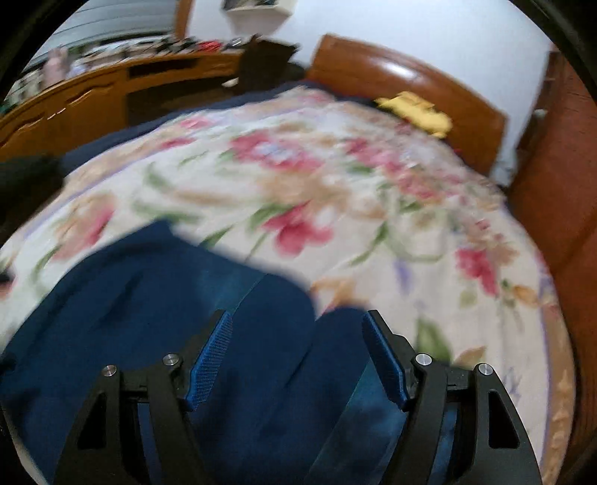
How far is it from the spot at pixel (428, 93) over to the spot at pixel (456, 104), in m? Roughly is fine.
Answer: The vector from the spot at pixel (428, 93) to the spot at pixel (456, 104) has a length of 0.21 meters.
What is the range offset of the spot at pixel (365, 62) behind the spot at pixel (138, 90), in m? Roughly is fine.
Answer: The distance from the camera to the spot at pixel (365, 62) minus the distance to the spot at pixel (138, 90) comes out to 0.38 meters.
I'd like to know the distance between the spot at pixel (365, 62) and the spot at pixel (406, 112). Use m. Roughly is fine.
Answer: Measured in 3D, the distance from the spot at pixel (365, 62) to the spot at pixel (406, 112) is 0.48 meters.
